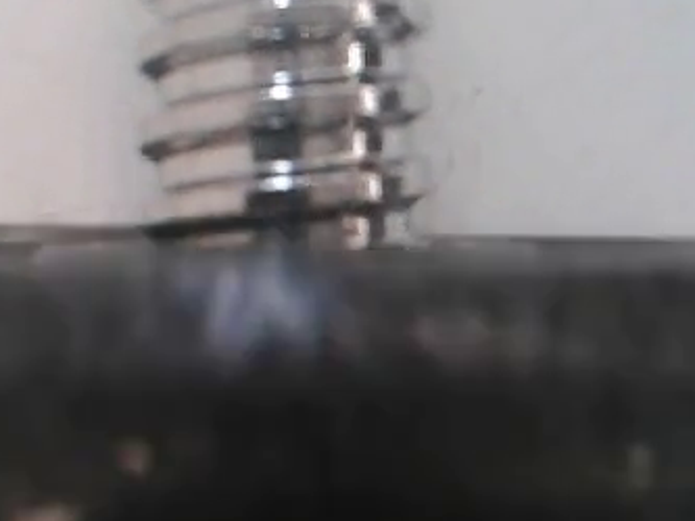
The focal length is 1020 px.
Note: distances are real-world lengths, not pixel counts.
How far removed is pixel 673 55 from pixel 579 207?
0.021 metres

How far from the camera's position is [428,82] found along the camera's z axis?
0.127m

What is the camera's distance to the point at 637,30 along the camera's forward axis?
12.7 cm

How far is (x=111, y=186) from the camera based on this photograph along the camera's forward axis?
0.129 meters

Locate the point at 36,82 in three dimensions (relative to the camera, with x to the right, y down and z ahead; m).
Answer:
(-0.039, -0.023, 0.127)

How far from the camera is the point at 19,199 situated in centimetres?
12.8

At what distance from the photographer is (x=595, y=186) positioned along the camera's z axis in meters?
0.128

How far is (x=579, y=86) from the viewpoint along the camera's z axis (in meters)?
0.127

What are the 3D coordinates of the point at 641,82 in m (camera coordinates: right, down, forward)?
(0.035, -0.022, 0.127)

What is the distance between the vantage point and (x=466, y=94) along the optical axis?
12.7cm

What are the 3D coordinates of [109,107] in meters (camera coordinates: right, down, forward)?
(-0.030, -0.019, 0.128)

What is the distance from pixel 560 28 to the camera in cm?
12.7

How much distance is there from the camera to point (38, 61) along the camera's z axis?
127 mm
